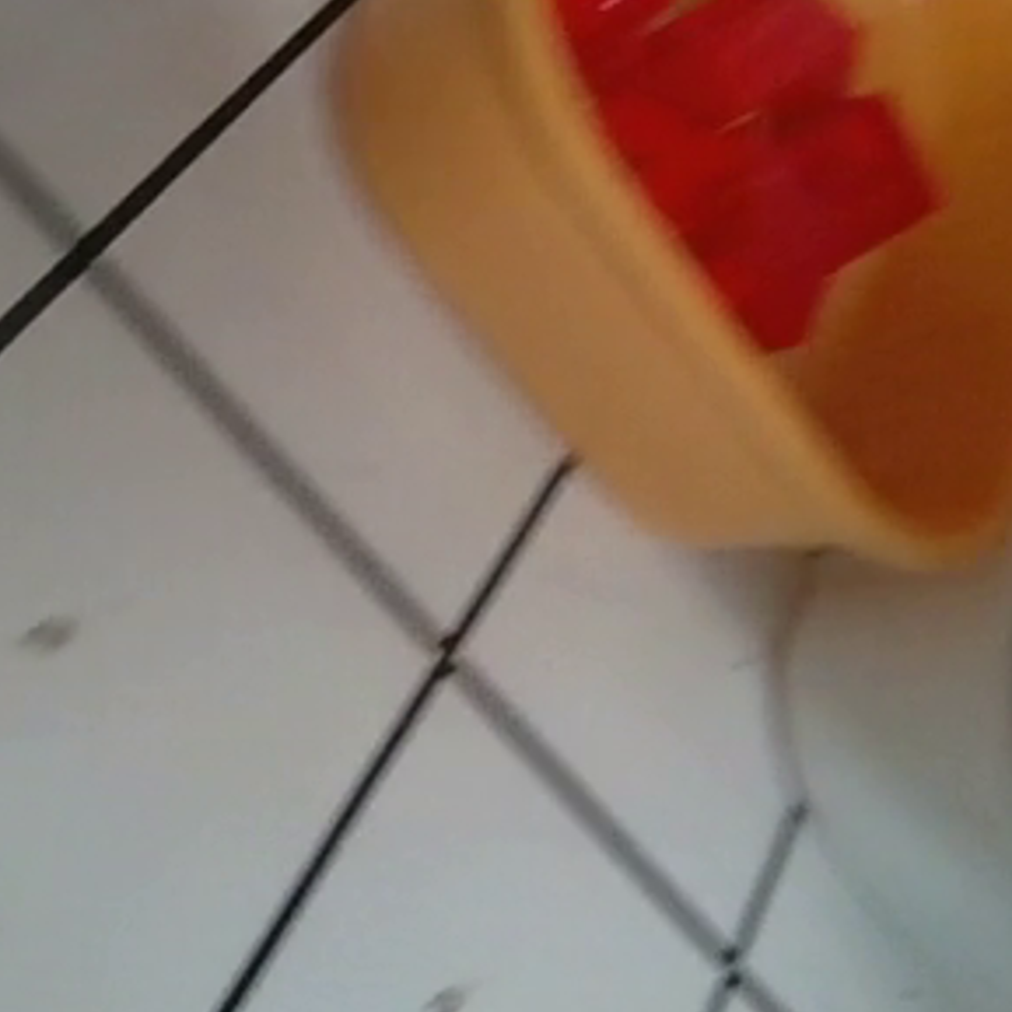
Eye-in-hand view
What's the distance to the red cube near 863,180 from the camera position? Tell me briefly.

0.325 m, roughly.

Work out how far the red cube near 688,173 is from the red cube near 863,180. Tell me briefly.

~0.063 m

